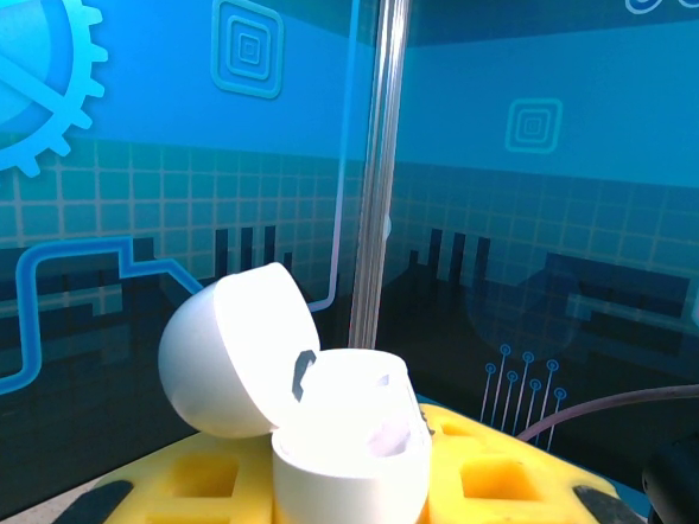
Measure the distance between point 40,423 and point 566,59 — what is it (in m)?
0.793

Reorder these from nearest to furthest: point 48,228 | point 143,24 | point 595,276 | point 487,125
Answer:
point 48,228 < point 143,24 < point 595,276 < point 487,125

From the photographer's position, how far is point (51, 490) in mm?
518

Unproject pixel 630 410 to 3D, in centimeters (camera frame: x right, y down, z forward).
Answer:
(38.3, 20.3, 62.7)

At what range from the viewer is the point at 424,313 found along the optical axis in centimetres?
82.5

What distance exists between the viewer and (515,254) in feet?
2.320

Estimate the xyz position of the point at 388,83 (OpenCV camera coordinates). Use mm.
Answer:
(67, -306, 793)

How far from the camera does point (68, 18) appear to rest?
1.471ft

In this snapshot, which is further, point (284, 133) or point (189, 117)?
point (284, 133)

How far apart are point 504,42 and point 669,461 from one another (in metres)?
0.624

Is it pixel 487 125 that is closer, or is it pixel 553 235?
pixel 553 235

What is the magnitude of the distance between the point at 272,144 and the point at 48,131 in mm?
289

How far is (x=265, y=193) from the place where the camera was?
0.676 m

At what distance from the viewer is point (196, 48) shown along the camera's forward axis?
0.554 m

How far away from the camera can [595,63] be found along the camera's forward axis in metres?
0.610

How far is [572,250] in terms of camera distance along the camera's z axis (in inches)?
25.75

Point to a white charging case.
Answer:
(350, 455)

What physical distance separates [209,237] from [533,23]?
0.545 meters
